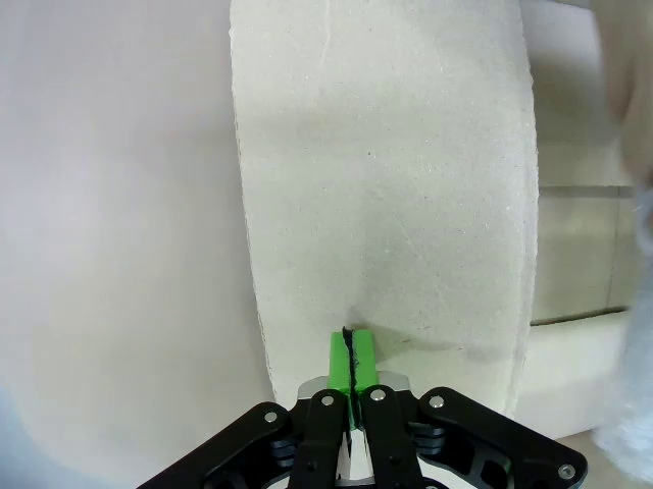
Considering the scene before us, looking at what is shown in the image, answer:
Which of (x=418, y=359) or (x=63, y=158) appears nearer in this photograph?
(x=418, y=359)

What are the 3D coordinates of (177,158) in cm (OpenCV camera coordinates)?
(-9.5, -6.3, 20.8)

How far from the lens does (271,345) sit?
0.164m

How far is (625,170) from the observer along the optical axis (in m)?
0.192

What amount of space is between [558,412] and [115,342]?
36.3 centimetres

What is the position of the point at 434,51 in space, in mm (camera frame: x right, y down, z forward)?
(41, -83, 126)

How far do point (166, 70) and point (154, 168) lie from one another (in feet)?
0.207

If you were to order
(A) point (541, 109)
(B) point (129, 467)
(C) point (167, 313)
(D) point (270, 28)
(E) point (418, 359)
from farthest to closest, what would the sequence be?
(B) point (129, 467)
(C) point (167, 313)
(A) point (541, 109)
(E) point (418, 359)
(D) point (270, 28)

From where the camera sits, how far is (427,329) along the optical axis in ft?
0.508

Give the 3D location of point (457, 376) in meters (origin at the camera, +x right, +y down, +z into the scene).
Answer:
(0.059, 0.054, 0.159)

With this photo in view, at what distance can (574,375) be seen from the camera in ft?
0.780

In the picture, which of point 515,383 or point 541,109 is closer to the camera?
point 515,383

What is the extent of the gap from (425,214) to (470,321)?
0.170 feet

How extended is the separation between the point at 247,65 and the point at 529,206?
5.12 inches

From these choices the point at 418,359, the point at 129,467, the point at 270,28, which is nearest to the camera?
the point at 270,28

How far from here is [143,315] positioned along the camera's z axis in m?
0.241

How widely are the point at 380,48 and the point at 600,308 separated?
0.773ft

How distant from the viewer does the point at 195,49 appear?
7.41 inches

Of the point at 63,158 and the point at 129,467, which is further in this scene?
the point at 129,467

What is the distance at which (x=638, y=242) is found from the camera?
0.206 m

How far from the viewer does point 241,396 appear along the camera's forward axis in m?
0.257

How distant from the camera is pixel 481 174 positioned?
13.7cm

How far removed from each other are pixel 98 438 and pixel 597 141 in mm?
496
